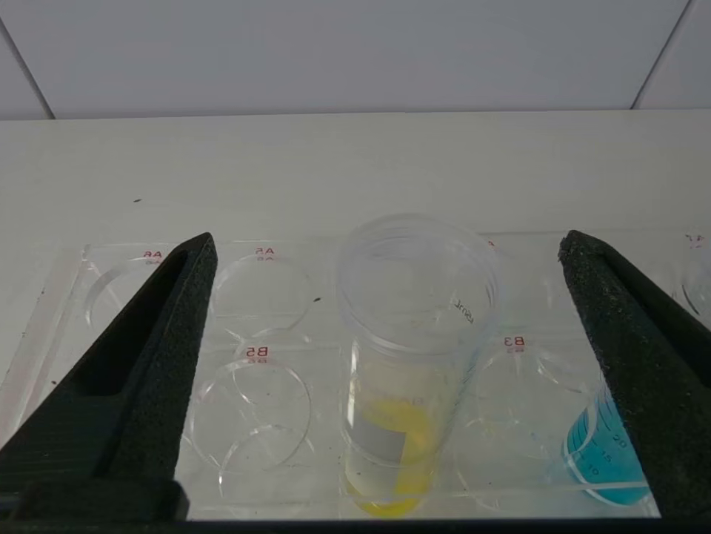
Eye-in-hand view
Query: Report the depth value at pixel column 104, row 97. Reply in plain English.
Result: The depth is 31.0 cm.
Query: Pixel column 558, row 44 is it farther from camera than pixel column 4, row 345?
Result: Yes
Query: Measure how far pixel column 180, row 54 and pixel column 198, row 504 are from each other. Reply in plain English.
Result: About 25.2 cm.
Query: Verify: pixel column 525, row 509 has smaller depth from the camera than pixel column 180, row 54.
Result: Yes
